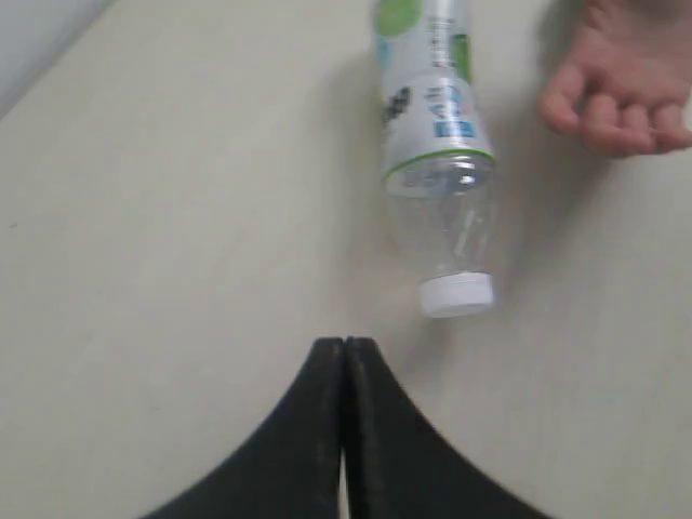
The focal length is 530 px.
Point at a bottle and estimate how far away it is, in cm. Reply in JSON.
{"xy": [438, 168], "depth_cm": 31.4}
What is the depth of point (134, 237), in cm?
37.3
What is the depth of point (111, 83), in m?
0.416
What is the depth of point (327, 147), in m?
0.393
